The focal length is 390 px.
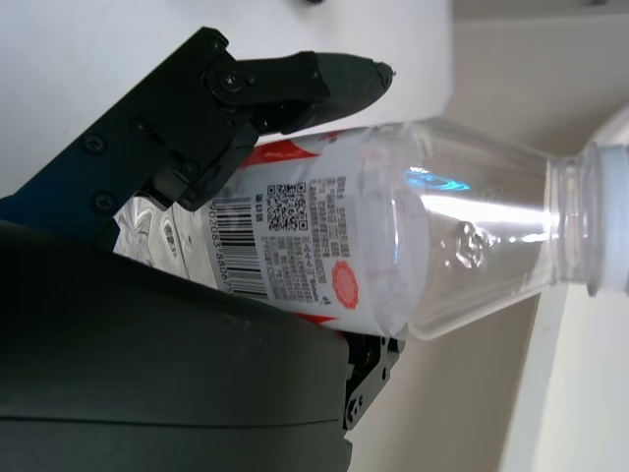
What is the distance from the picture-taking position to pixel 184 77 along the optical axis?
0.074 m

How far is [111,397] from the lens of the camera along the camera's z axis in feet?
0.169

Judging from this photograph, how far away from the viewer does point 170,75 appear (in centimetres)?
7.3

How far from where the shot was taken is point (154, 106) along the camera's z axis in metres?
0.070
